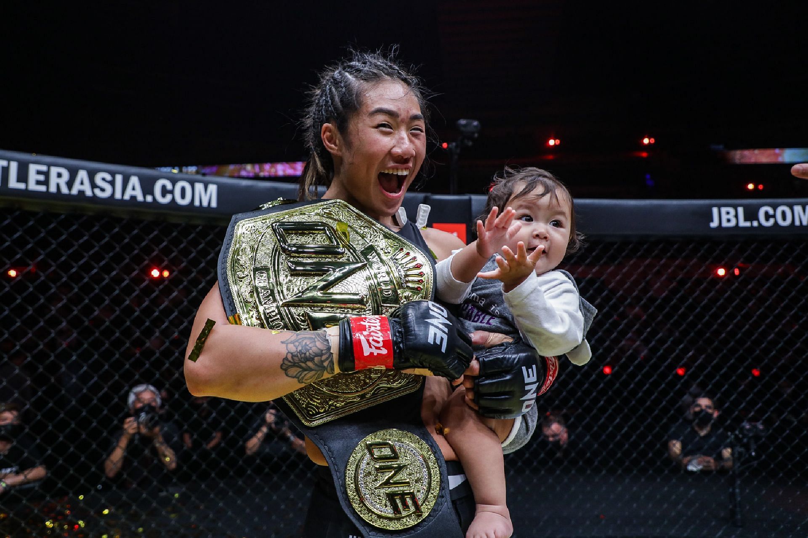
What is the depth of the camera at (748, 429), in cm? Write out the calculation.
Endpoints: (735, 431), (765, 429)
Real size ~ 15.1 cm
Apparent size = sqrt((765 - 735)**2 + (431 - 429)**2) = 30 px
Focal length ~ 610 px
Distance from the camera = focal length * real size / apparent size = 610 * 15.1 / 30 = 307.0 cm
